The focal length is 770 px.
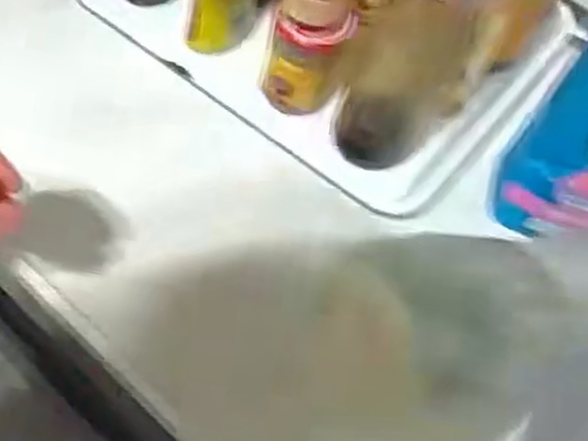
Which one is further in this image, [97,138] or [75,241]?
[97,138]

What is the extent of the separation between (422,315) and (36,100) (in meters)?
0.428

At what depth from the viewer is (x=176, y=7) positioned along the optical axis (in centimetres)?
79.8

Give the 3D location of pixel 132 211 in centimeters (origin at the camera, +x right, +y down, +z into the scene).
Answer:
(-15.2, -0.8, 71.6)

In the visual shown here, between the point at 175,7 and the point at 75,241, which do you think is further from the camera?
the point at 175,7

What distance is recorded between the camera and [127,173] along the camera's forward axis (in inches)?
28.75

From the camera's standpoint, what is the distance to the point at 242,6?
0.745 m

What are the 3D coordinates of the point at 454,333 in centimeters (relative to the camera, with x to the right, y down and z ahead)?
(10.0, 7.3, 55.5)

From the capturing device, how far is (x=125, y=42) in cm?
77.7

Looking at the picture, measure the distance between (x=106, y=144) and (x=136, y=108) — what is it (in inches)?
1.95

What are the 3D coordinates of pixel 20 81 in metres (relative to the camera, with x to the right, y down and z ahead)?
(-0.279, -0.142, 0.750)

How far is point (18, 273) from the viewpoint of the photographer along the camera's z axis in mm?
635

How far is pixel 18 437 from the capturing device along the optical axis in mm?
1335

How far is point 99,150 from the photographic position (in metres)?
0.735

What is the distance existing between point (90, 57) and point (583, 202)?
1.524 feet

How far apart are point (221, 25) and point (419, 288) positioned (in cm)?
34.1

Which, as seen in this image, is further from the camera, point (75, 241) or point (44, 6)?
point (44, 6)

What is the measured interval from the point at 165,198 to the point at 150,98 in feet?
0.360

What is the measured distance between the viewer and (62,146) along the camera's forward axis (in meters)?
0.727

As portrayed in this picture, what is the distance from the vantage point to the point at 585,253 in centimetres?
64.2

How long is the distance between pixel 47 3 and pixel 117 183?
9.14 inches
